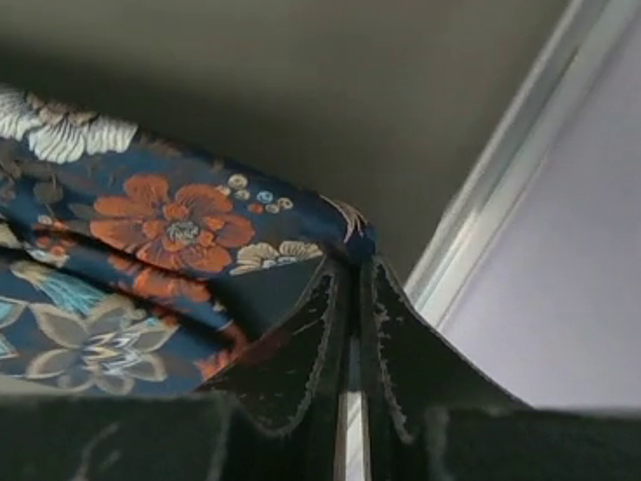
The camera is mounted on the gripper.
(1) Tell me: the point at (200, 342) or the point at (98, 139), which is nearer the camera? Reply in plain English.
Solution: Looking at the point at (200, 342) and the point at (98, 139), the camera sits closer to the point at (98, 139).
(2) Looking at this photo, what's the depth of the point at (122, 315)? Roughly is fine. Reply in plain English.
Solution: The distance between the lens and the point at (122, 315) is 7 in.
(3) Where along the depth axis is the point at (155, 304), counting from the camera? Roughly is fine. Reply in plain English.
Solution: The estimated depth of the point at (155, 304) from the camera is 7 in.
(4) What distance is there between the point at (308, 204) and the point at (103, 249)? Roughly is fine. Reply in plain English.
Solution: The estimated distance from the point at (103, 249) to the point at (308, 204) is 2 in.
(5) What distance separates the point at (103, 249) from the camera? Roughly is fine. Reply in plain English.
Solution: The point at (103, 249) has a depth from the camera of 6 in.
